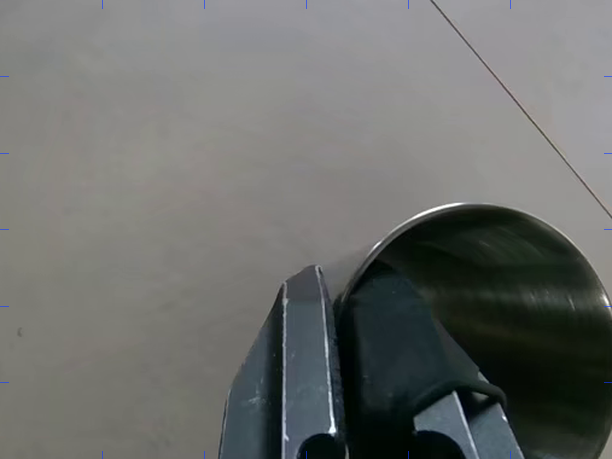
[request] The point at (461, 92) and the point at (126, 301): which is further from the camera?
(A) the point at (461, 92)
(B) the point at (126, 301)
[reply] (A) the point at (461, 92)
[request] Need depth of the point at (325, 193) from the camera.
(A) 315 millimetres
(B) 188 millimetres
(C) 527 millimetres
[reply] (B) 188 millimetres
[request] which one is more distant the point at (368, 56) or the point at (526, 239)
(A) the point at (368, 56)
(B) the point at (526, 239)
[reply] (A) the point at (368, 56)
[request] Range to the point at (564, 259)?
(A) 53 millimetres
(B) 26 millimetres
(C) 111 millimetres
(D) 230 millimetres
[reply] (C) 111 millimetres
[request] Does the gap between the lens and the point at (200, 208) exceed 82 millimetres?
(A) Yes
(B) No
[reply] (A) Yes
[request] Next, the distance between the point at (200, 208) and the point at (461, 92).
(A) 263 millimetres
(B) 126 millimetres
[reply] (B) 126 millimetres
